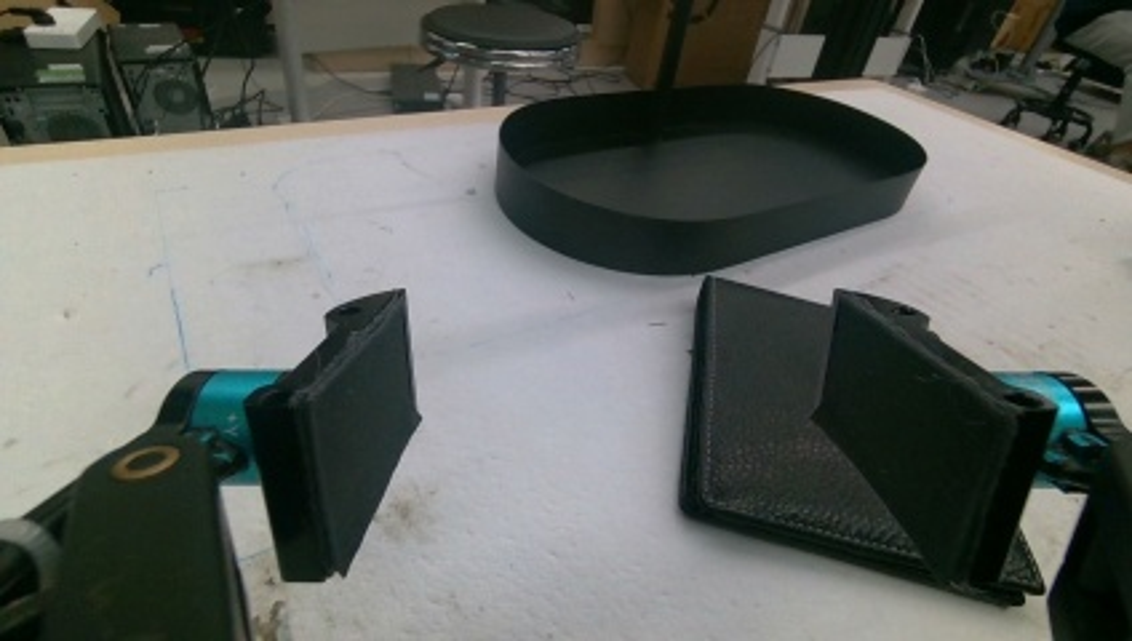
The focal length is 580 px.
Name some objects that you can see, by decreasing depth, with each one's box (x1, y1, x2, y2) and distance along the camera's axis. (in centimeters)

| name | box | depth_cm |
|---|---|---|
| black office chair | [1001, 37, 1124, 150] | 252.3 |
| brown cardboard box | [625, 0, 769, 88] | 237.1 |
| black computer tower | [109, 24, 214, 136] | 128.5 |
| black computer tower | [0, 32, 133, 144] | 104.6 |
| black round stool | [422, 3, 579, 107] | 102.5 |
| black oval tray | [497, 85, 926, 275] | 35.9 |

